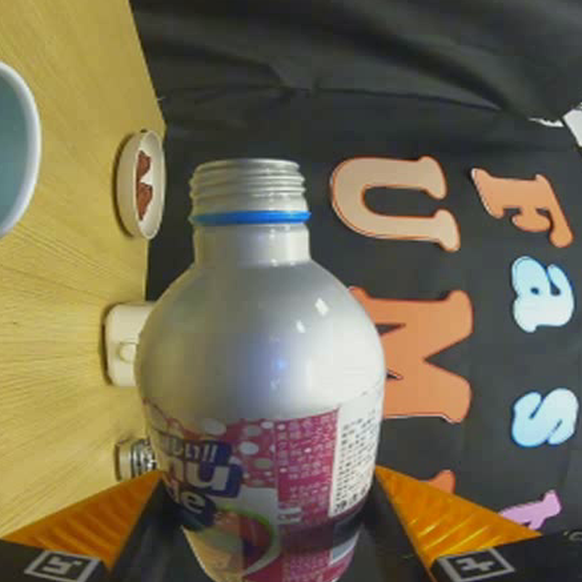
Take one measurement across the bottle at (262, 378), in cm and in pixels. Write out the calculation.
Real size ~ 6.2 cm
Edge pixels: (144, 408), (383, 349)
Size in pixels = sqrt((383 - 144)**2 + (408 - 349)**2) = 246 px
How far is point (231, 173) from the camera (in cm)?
9.7
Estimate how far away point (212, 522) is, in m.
0.11
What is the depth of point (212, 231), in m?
0.10
